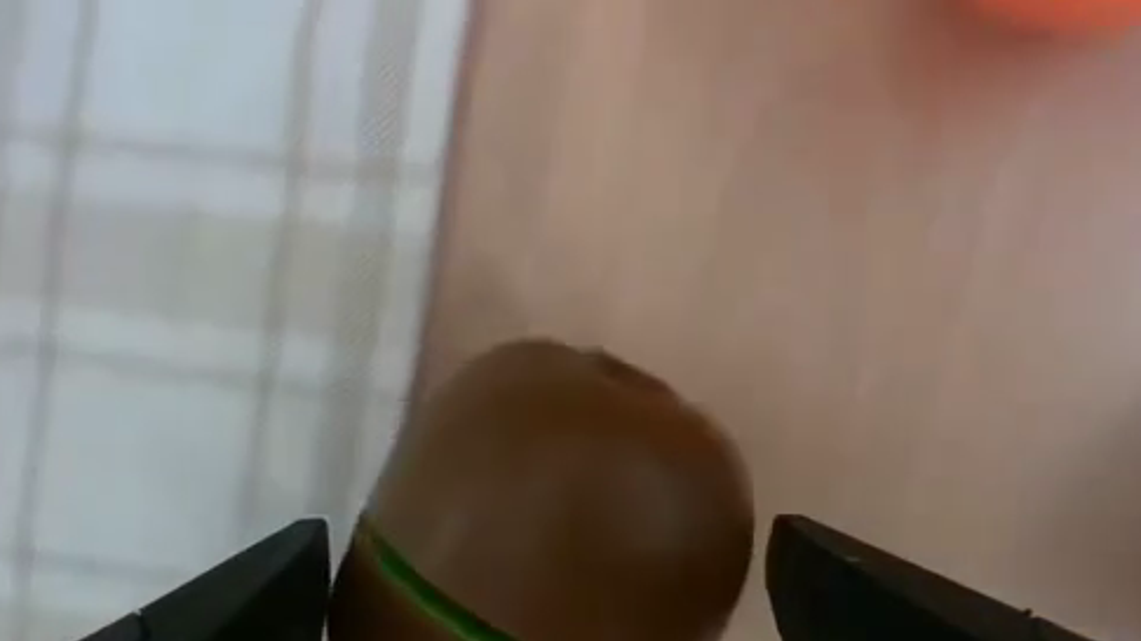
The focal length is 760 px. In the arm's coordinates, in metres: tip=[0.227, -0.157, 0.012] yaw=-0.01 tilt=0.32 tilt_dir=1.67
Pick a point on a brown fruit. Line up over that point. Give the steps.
Brown fruit: at (559, 508)
Going straight down, the gripper lands at: (530, 551)
Error right in the picture ≈ 0.003 m
Error up in the picture ≈ 0.010 m
Picture right, in the arm's axes = (cos(yaw), sin(yaw)) = (cos(-0.01), sin(-0.01)) = (1.000, -0.010)
Picture up, in the arm's axes = (-sin(yaw), cos(yaw)) = (0.010, 1.000)
Move = error right × picture right + error up × picture up = 0.003 × (1.000, -0.010) + 0.010 × (0.010, 1.000) = (0.003, 0.010) m
Goal = tip + move = (0.227, -0.157) + (0.003, 0.010) = (0.230, -0.147) m
Distance to move = √(0.003² + 0.010²) = 0.010 m
Lined up to begin with (within 0.02 m)? 0.010 < 0.02, so yes
